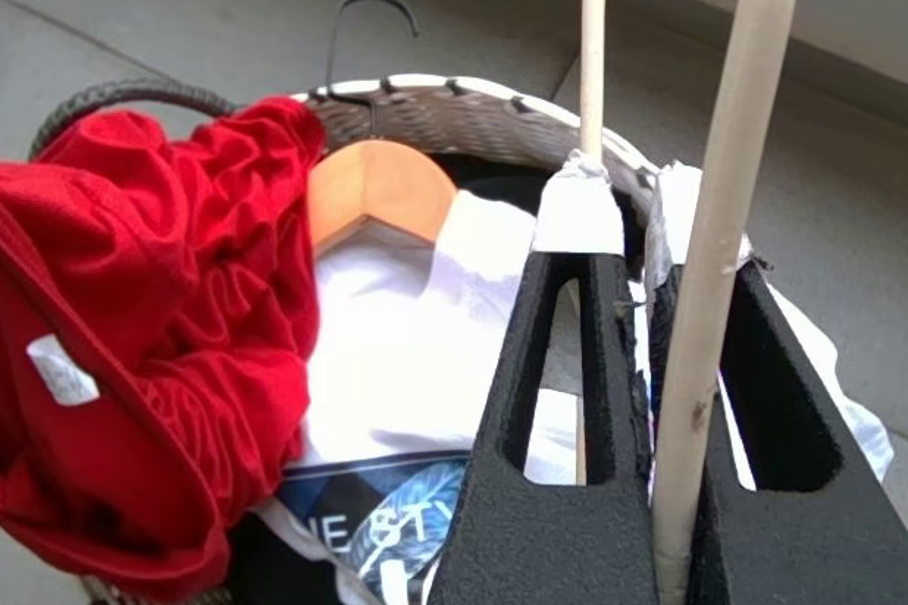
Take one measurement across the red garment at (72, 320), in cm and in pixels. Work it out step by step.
Real span ≈ 19.7 cm
Edge pixels: (71, 570), (73, 126)
Apparent span = √((73 − 71)² + (570 − 126)²) = 444 px
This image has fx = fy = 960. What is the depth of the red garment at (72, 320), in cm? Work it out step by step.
Distance from the camera = focal length × real span / apparent span = 960 × 19.7 / 444 = 42.6 cm
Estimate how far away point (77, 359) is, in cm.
36.3
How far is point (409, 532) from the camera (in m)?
0.429
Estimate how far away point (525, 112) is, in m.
0.483
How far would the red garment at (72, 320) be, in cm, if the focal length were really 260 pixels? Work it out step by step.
Distance from the camera = focal length × real span / apparent span = 260 × 19.7 / 444 = 11.5 cm
